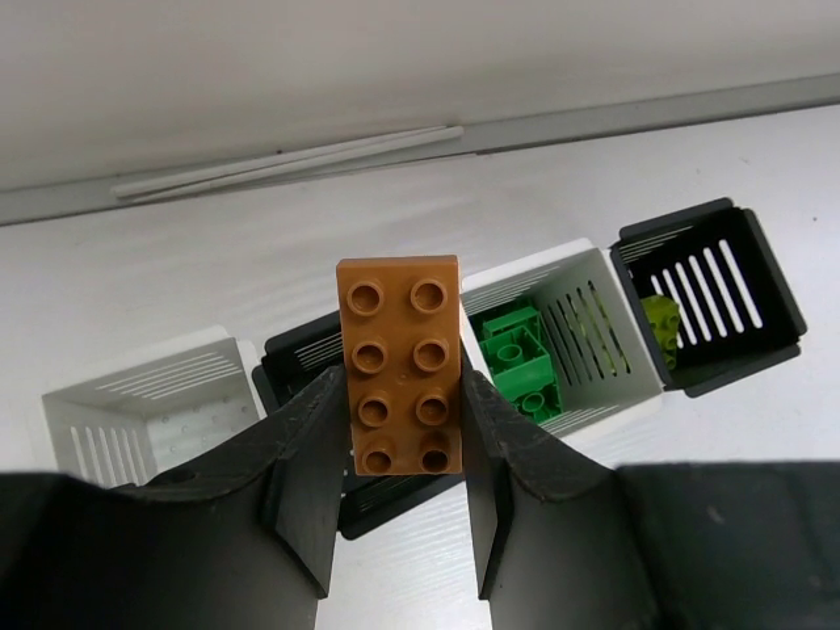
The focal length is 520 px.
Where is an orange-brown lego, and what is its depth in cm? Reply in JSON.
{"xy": [400, 335], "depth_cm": 13.3}
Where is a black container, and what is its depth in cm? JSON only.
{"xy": [742, 327], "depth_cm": 28.5}
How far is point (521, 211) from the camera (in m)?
0.359
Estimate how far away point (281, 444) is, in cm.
9.0
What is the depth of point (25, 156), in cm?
30.2
